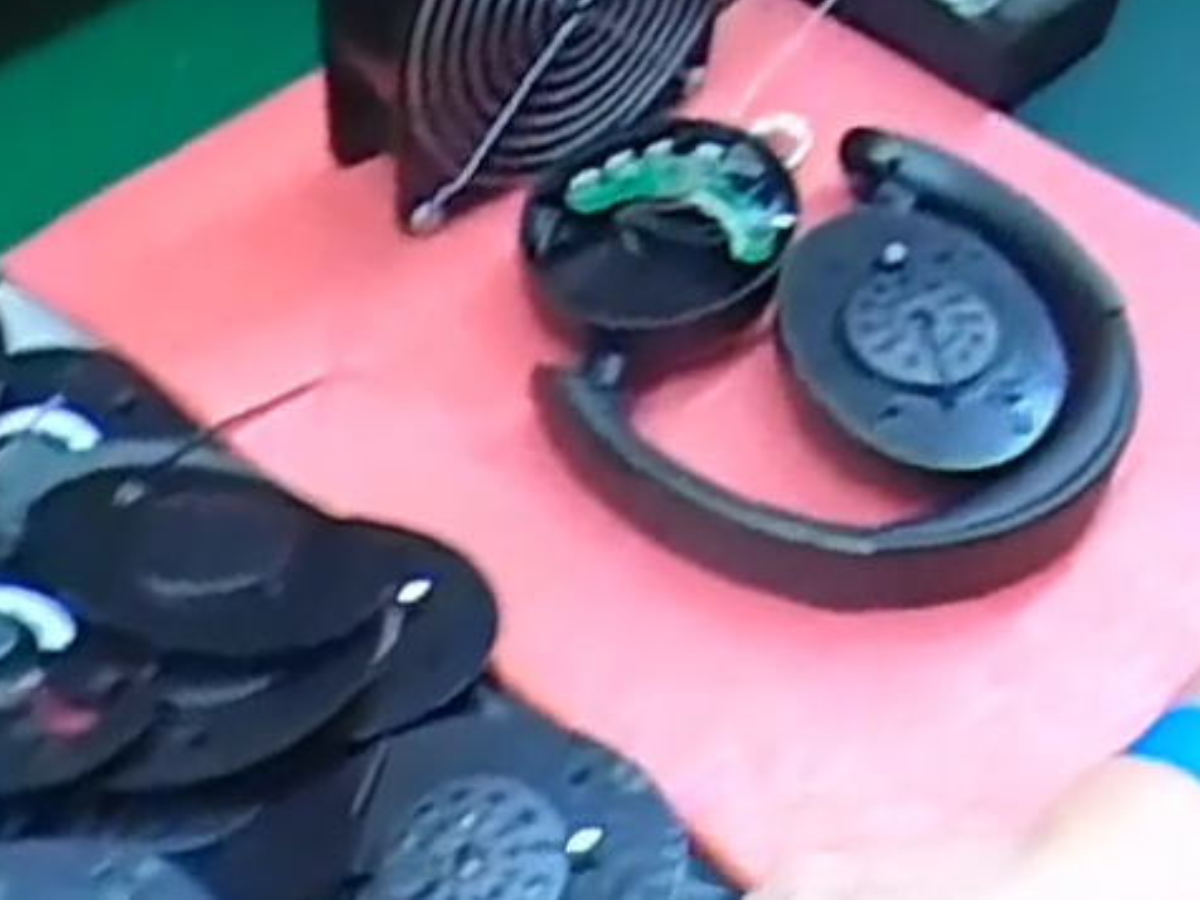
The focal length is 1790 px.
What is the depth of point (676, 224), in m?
0.49
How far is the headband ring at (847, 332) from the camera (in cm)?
47.2
